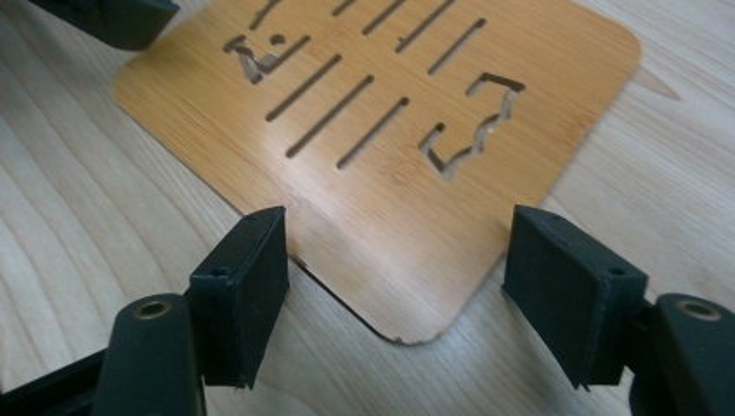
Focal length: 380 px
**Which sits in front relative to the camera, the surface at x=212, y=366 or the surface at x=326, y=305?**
the surface at x=212, y=366

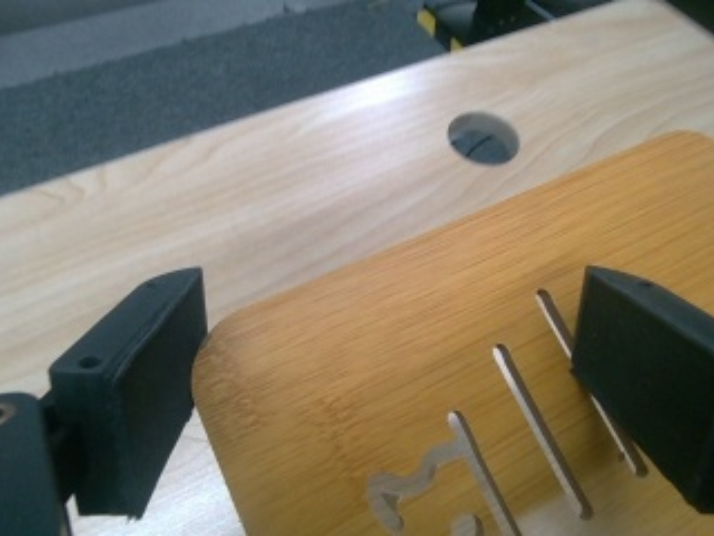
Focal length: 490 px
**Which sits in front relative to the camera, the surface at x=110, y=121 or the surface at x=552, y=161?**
the surface at x=552, y=161

